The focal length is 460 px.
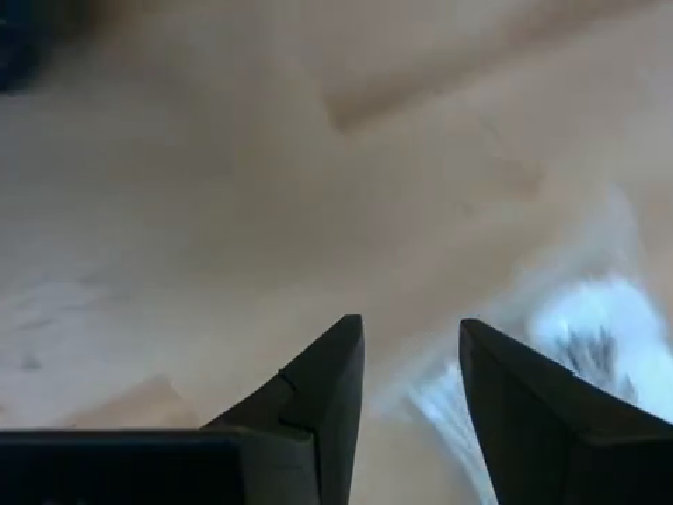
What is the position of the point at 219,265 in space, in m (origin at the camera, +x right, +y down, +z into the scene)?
(-0.034, 0.004, 0.134)

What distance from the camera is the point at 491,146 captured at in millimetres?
127

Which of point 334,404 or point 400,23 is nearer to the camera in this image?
point 334,404

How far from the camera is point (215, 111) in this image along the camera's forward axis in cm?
12.1

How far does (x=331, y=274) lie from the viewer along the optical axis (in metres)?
0.137

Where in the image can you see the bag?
(607,344)

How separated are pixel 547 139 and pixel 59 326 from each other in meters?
0.152

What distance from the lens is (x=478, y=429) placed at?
0.091 meters

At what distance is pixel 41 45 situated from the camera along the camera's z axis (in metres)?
0.114

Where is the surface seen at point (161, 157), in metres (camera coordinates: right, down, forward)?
(-0.046, -0.025, 0.124)

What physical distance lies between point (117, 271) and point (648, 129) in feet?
0.527

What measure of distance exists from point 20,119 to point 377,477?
0.509ft

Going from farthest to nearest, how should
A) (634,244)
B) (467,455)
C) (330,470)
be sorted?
(467,455) → (634,244) → (330,470)

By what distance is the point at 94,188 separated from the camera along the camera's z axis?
0.125m

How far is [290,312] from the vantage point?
0.140 metres

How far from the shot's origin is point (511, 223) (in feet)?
0.442

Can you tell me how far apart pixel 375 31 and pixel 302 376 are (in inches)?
3.50

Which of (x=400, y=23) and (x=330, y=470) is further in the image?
(x=400, y=23)
